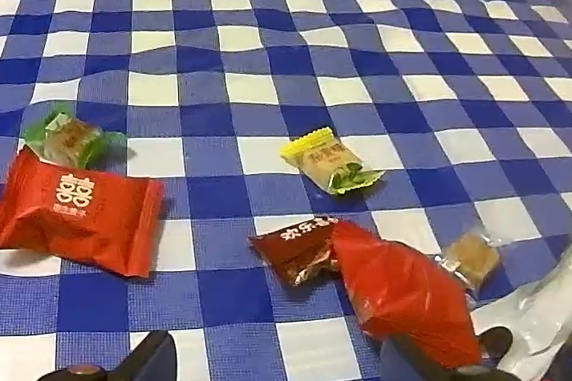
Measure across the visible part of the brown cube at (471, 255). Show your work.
Actual size ≈ 2.2 cm
Edge pixels: (455, 241), (492, 274)
Size in the image = √((492 − 455)² + (274 − 241)²) = 50 px
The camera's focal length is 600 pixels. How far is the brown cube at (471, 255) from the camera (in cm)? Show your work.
Depth = focal length × actual size ÷ size in the image = 600 × 2.2 ÷ 50 = 26.4 cm
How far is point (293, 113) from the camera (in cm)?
32.2
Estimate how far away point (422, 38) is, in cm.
39.8
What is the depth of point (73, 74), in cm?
32.4
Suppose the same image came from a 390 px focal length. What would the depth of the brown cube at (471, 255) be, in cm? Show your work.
Depth = focal length × actual size ÷ size in the image = 390 × 2.2 ÷ 50 = 17.2 cm
